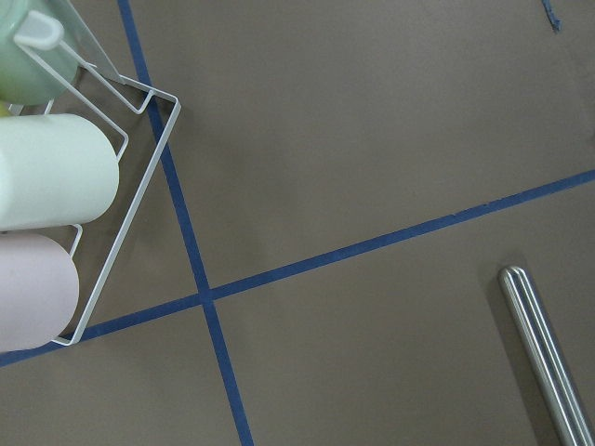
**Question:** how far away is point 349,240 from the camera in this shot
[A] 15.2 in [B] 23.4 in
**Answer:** A

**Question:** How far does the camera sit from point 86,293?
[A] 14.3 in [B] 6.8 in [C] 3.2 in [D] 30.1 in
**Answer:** A

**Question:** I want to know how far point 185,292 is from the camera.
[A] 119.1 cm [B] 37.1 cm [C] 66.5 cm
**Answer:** B

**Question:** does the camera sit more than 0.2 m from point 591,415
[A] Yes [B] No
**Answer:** A

